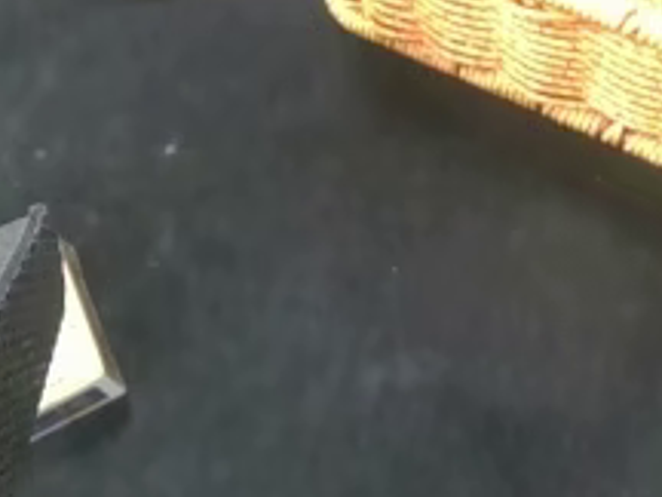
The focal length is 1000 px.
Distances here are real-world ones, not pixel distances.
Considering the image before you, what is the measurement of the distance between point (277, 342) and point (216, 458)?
42mm

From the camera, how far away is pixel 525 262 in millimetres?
315

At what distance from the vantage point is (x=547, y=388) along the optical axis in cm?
29.5

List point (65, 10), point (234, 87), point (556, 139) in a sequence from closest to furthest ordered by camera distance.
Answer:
1. point (556, 139)
2. point (234, 87)
3. point (65, 10)

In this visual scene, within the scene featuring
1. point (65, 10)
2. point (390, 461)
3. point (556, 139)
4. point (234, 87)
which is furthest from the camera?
point (65, 10)

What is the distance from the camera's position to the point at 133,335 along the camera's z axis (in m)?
0.335

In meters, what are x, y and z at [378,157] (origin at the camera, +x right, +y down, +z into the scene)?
(0.017, -0.031, 0.345)

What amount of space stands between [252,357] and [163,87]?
118 millimetres

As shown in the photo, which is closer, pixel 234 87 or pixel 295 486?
pixel 295 486

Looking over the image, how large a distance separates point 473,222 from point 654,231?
0.057m

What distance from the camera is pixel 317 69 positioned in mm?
368

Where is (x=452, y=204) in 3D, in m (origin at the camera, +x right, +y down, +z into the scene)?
(0.040, -0.014, 0.330)

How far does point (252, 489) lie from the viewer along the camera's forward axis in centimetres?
30.2

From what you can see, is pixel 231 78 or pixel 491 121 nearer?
pixel 491 121

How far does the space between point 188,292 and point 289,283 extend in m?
0.035

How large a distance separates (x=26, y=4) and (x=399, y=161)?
0.181 m

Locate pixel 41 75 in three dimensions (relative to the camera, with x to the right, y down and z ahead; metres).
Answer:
(-0.114, -0.068, 0.397)

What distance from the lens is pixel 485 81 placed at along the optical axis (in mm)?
343

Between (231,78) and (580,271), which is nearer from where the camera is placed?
(580,271)

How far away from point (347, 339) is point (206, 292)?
53 mm

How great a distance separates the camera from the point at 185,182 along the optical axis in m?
0.359

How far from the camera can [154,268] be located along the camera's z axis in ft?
1.134

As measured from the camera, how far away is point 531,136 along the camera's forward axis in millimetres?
334
